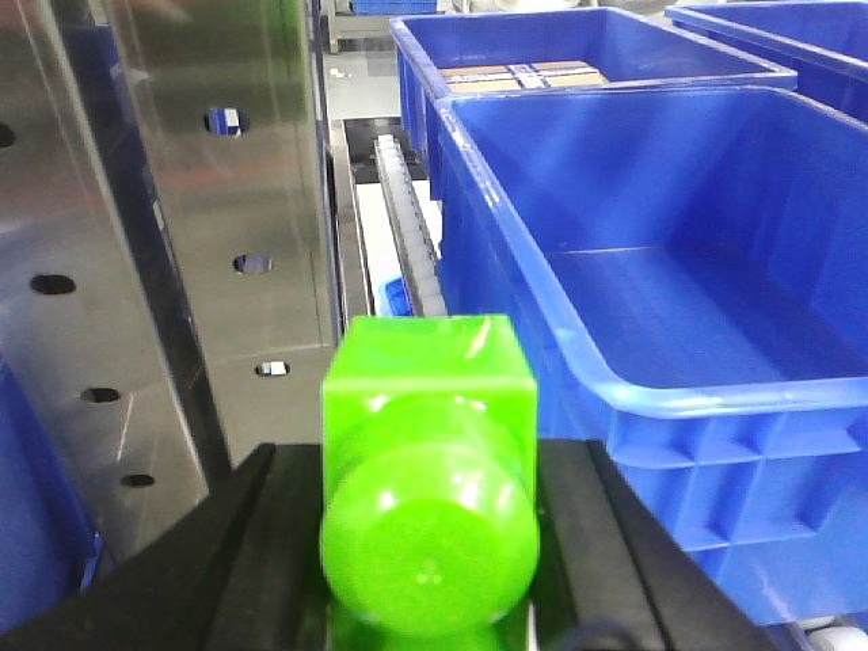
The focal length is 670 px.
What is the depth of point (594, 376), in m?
0.253
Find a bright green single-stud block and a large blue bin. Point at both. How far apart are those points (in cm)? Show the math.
Bright green single-stud block: at (431, 536), depth ≈ 8.2 cm
Large blue bin: at (667, 240), depth ≈ 68.0 cm
Offset in the image plane ≈ 26.3 cm
Depth offset = 68.0 - 8.2 = 59.8 cm
Straight-line distance = sqrt(offset in the image plane^2 + depth offset^2) = sqrt(26.3^2 + 59.8^2) = 65.3 cm
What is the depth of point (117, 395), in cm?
24.3
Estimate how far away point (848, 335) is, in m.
0.536
